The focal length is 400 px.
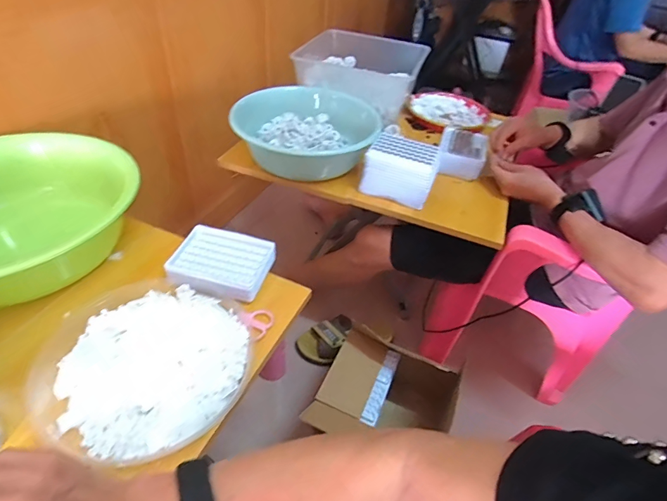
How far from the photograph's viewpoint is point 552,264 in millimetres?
737

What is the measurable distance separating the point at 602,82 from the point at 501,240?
1128mm

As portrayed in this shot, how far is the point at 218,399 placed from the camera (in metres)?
0.443

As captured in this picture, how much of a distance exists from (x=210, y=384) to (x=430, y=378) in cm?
54.4

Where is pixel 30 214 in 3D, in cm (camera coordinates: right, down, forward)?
(-48.2, -5.8, 63.1)

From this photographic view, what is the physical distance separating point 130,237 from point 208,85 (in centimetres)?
62.3

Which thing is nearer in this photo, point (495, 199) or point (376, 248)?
point (495, 199)

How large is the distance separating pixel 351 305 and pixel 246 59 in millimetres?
798

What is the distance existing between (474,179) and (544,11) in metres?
0.999

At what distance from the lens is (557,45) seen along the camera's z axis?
1.413 meters

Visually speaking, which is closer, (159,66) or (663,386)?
(159,66)

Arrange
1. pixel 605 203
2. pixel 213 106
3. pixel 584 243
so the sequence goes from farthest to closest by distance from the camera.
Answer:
1. pixel 213 106
2. pixel 605 203
3. pixel 584 243

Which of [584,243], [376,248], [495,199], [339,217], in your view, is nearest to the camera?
[584,243]

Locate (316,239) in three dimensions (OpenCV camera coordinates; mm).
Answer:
(-62, -40, 1433)

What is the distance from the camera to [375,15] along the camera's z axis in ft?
5.631

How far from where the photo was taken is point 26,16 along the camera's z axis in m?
0.682

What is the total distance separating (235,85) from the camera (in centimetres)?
116.9

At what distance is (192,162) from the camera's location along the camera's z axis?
114.9 cm

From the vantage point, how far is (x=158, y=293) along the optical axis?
20.73 inches

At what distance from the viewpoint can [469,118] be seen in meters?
1.059

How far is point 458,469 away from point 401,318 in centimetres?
91.2

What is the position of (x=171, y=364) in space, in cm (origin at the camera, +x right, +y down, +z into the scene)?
(-18.3, 12.9, 45.0)

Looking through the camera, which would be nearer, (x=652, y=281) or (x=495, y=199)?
(x=652, y=281)
